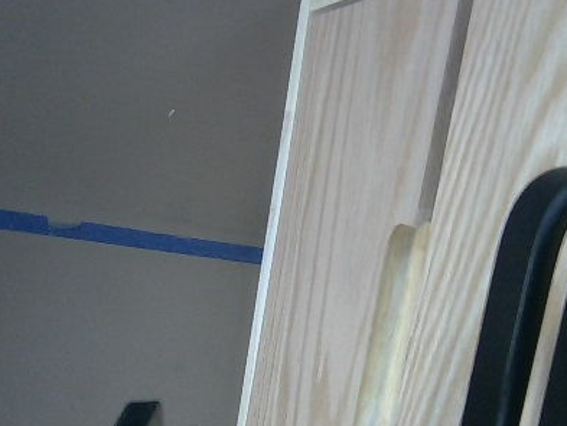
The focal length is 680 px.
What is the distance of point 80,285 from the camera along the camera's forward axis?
0.362 meters

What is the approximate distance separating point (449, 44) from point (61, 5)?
0.658 feet

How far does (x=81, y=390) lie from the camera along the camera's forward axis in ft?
1.213

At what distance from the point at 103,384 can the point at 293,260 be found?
12.8cm

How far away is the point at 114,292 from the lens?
0.368 m

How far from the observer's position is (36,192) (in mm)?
349

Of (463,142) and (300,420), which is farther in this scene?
(300,420)

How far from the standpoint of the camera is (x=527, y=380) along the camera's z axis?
14.0 cm

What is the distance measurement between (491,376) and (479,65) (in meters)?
0.113

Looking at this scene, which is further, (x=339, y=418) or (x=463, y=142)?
(x=339, y=418)

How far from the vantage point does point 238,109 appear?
37.7 centimetres

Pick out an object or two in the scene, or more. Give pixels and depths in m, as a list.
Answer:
- handle [521,392]: 0.139 m

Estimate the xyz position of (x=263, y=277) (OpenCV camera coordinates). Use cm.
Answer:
(-1.2, 3.8, 38.9)

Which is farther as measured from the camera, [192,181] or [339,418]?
[192,181]

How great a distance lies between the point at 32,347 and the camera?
358 millimetres

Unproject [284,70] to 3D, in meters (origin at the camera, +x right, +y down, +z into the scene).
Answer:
(0.001, -0.080, 0.384)

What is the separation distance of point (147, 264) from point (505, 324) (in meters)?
0.261

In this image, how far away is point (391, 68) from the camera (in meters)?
0.274
